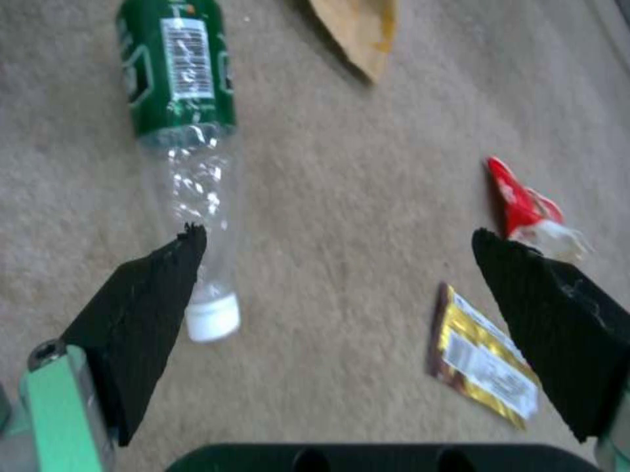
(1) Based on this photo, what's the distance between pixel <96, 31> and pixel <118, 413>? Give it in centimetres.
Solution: Roughly 20.7 centimetres.
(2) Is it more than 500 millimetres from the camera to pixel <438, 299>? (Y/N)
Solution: N
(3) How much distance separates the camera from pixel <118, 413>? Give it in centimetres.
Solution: 7.1 centimetres from the camera.
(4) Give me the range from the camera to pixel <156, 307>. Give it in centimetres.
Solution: Maybe 8.7 centimetres.
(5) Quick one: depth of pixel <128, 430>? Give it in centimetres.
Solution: Its depth is about 7.3 centimetres.
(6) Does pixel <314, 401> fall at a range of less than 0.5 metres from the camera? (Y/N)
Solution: Y
